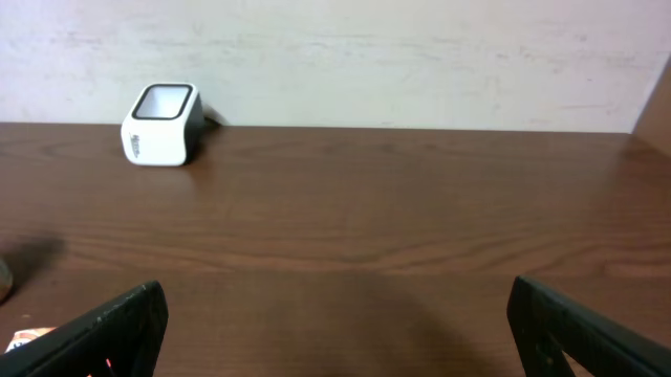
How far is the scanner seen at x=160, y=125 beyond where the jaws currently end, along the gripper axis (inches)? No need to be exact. 15 in forward.
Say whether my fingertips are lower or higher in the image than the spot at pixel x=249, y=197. The fingertips are lower in the image.
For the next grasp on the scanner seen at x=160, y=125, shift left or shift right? That's left.
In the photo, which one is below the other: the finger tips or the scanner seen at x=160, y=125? The finger tips appear below the scanner seen at x=160, y=125 in the photo.
